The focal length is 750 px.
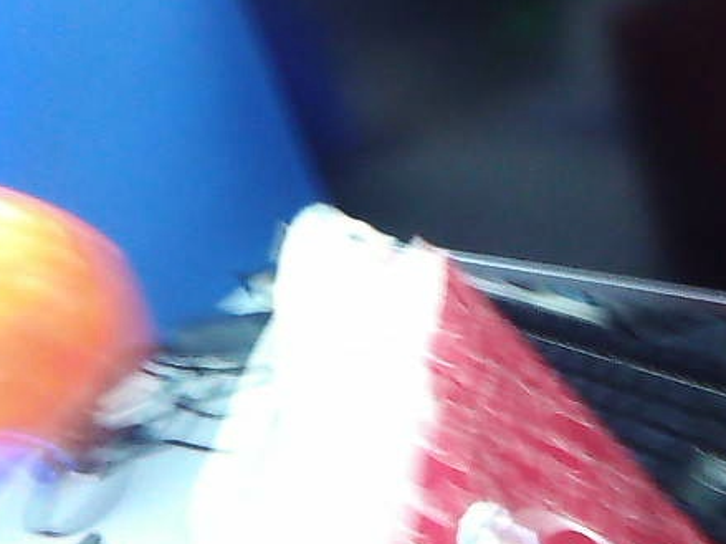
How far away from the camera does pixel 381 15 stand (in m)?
0.45

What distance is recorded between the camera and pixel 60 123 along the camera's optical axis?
0.69 m

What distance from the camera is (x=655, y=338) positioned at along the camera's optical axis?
0.56 metres

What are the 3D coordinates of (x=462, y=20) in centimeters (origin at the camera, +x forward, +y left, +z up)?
(41.3, -5.5, 13.9)

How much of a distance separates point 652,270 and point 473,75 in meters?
0.15

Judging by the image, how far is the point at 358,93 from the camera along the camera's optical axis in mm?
498

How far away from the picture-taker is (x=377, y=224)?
0.57 meters

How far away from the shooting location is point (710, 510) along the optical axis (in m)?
0.45

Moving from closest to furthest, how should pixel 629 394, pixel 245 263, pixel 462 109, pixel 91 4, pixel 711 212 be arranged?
pixel 711 212
pixel 462 109
pixel 629 394
pixel 91 4
pixel 245 263

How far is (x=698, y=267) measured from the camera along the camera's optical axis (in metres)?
0.42

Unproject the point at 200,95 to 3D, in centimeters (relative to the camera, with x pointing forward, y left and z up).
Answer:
(77.4, 16.8, 18.4)

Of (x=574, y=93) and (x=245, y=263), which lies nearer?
(x=574, y=93)

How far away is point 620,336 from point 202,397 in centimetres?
39.8

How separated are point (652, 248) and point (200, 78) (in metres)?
0.51

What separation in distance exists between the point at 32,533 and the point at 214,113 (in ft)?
1.43

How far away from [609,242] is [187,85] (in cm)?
48.3

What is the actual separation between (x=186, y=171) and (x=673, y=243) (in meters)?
0.52

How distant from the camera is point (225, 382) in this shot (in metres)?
0.75

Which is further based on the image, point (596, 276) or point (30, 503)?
point (30, 503)

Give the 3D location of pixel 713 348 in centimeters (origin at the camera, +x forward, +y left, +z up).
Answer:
(53.2, -24.4, -5.3)

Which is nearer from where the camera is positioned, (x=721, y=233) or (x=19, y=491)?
(x=721, y=233)

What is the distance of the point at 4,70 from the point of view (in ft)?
2.12

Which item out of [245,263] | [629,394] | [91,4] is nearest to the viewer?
[629,394]
